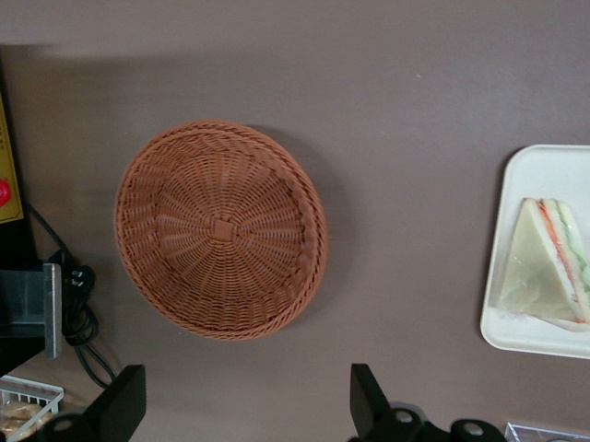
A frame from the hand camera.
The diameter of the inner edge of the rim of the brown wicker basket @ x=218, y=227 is 0.27 meters.
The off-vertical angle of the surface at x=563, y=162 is 89°.
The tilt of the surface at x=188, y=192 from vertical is 85°.
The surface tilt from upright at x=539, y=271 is 86°.
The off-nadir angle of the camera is 17°.
